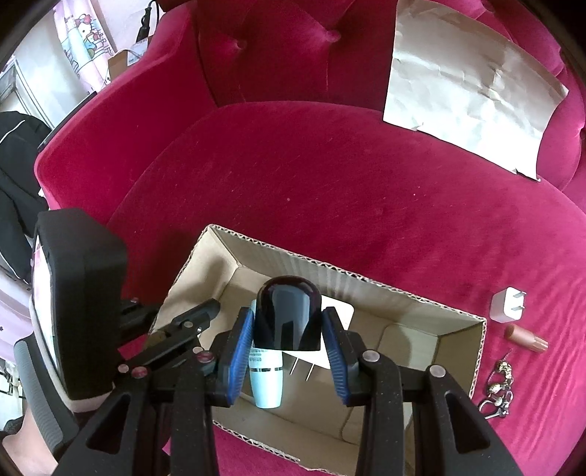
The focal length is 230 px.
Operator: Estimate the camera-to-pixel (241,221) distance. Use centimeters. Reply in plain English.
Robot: Roughly 24.0 cm from the viewpoint.
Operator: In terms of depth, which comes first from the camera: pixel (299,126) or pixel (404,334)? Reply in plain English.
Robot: Looks like pixel (404,334).
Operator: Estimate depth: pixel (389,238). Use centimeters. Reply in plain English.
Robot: It's 20.4 cm away.
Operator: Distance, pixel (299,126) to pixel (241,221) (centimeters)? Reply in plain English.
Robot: roughly 18.2 cm
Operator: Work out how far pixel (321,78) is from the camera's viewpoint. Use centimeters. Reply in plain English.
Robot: That's 32.9 cm.
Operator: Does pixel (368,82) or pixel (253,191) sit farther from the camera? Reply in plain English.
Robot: Pixel (368,82) is deeper.
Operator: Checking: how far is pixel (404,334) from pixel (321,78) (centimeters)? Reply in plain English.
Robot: It comes to 40.2 cm.
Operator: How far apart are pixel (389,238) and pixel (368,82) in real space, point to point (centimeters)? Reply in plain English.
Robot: Just about 28.1 cm.
